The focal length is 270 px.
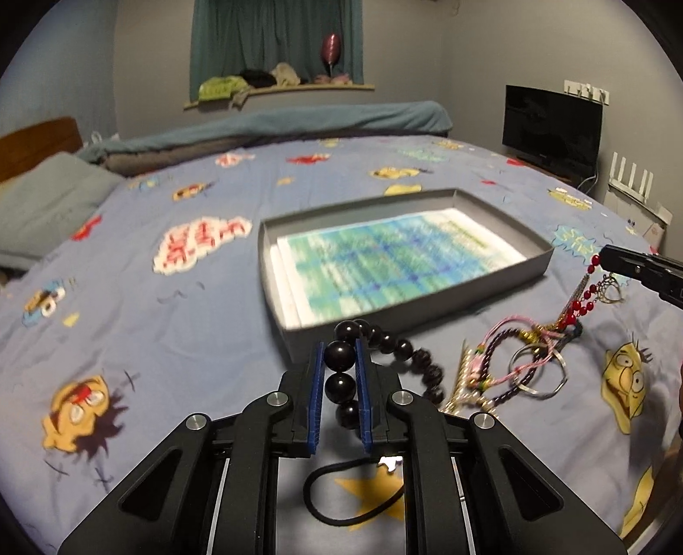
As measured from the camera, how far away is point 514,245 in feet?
0.949

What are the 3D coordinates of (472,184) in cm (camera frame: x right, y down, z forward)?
(28.6, -20.4, 50.9)

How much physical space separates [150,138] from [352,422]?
1326 mm

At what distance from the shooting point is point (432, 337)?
0.195 m

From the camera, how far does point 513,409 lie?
13.4 cm

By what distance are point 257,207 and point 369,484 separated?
426 millimetres

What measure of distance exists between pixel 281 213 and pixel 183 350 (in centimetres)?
27.2

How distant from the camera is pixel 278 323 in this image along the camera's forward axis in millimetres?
172

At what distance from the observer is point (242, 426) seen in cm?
5.9

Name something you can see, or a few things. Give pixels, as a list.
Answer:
- black bead bracelet [386,342]
- black hair tie [353,494]

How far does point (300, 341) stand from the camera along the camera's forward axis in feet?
0.557

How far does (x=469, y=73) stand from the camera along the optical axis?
5.005 feet

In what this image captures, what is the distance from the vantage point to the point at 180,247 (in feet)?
1.086

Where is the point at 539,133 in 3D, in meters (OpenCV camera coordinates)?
(1.172, -0.859, 1.084)

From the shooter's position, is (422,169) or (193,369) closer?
(193,369)

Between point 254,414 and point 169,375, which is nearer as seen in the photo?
point 254,414

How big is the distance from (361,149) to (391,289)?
2.327ft

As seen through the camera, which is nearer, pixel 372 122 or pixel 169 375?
pixel 169 375
